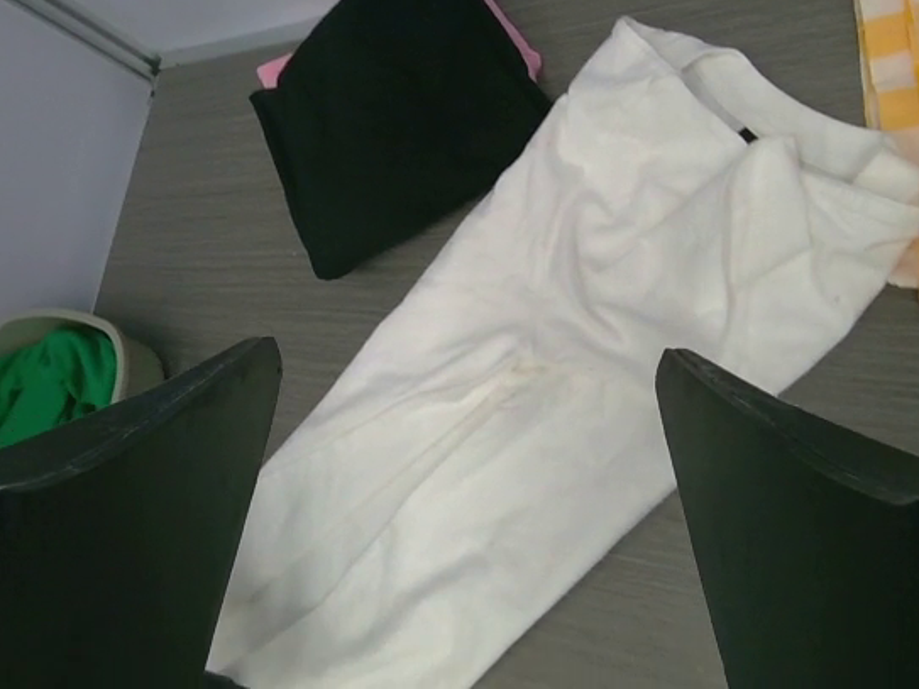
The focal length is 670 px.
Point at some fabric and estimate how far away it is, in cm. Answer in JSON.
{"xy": [58, 380], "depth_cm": 62.9}
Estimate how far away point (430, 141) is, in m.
0.496
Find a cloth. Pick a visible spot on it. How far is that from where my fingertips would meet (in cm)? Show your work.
Where the fingertips would meet: at (464, 362), depth ≈ 14.9 cm
Cloth: at (483, 451), depth ≈ 45.5 cm
Ahead = object depth - fingertip depth = 45.5 - 14.9 = 30.6 cm
Right of the fingertips ≈ 0.7 cm
Down from the fingertips ≈ 9.8 cm
Distance = sqrt(ahead^2 + right^2 + down^2) = sqrt(30.6^2 + 0.7^2 + 9.8^2) = 32.1 cm
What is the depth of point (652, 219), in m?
0.441
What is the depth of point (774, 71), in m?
0.432
